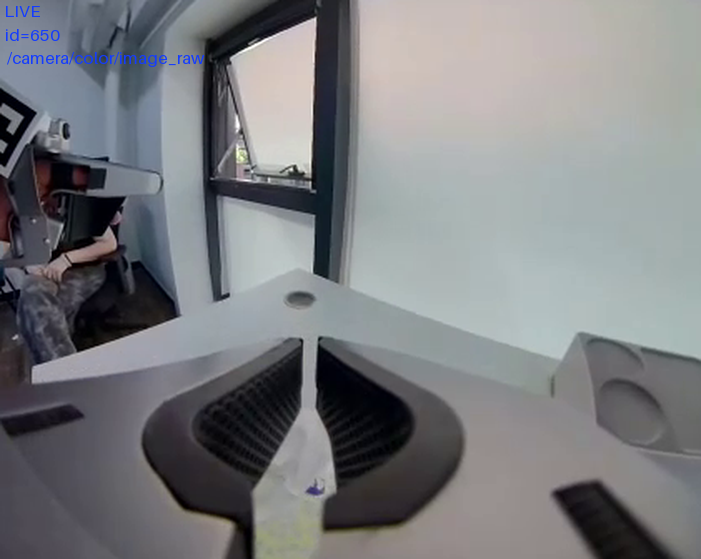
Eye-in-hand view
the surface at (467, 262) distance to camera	75 centimeters
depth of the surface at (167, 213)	116 centimeters
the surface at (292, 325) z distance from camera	46 centimeters
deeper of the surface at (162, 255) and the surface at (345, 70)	The surface at (162, 255)
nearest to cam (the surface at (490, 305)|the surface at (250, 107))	The surface at (490, 305)
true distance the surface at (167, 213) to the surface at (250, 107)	77 centimeters
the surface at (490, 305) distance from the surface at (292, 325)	61 centimeters
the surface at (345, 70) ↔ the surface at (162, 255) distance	154 centimeters
